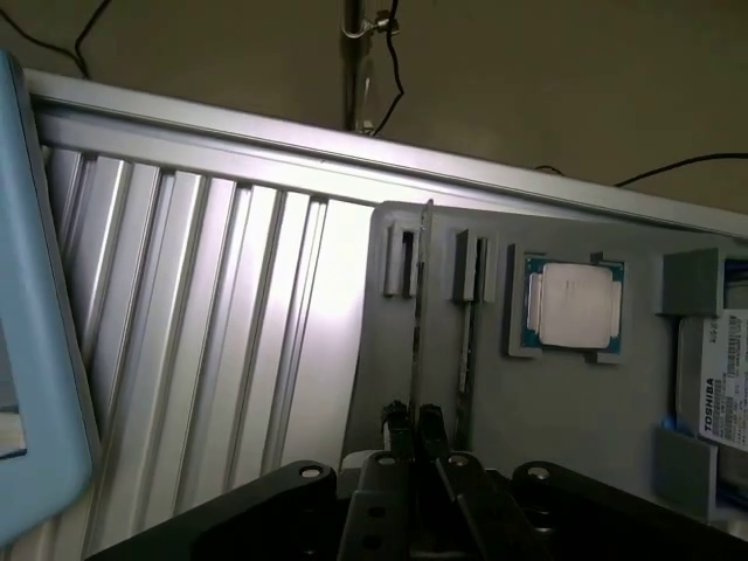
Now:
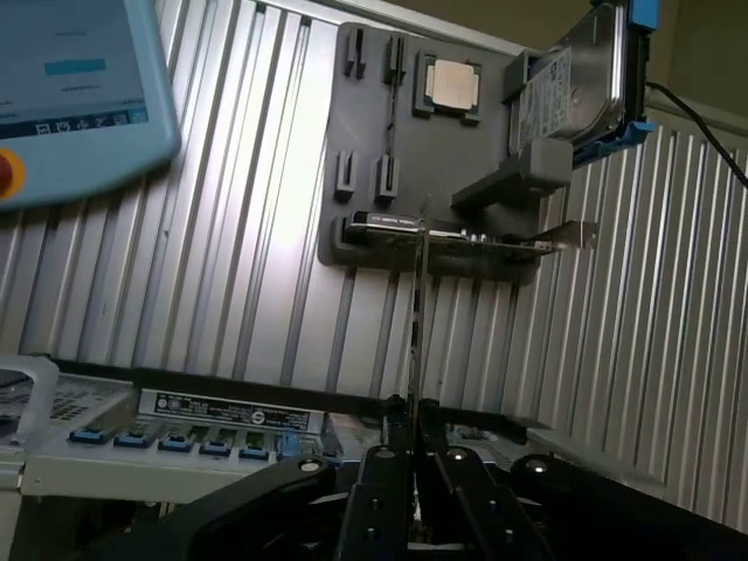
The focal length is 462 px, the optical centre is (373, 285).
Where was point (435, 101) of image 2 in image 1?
[543, 339]
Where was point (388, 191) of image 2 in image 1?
hidden
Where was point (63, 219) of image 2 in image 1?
out of view
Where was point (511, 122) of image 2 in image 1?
[679, 359]
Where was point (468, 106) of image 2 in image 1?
[602, 343]
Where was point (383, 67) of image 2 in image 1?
[452, 281]
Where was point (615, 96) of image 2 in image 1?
out of view
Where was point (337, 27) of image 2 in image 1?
[371, 210]
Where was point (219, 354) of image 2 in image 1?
out of view
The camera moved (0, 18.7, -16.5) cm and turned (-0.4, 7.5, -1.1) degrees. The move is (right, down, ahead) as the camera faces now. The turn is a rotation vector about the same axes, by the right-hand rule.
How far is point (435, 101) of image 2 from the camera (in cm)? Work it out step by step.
Match in image 1: (543, 339)
Lens distortion: small
With the camera's turn undone = (543, 339) rotated by (0.4, -7.5, 1.1) degrees = (476, 336)
Disparity in y = 336 - 101 = 235 px
Pixels from centre = 336 - 285 = 51 px
Depth = (focal length × move down - pixels from centre × move ahead) / disparity = (462 × 18.7 - 51 × (-16.5)) / 235 = (8639.4 - (-841.5)) / 235 = 9480.9 / 235 = 40.3 cm
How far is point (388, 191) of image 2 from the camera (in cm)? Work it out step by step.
Match in image 1: hidden, so can't triangulate
Estimated depth ≈ 38.3 cm
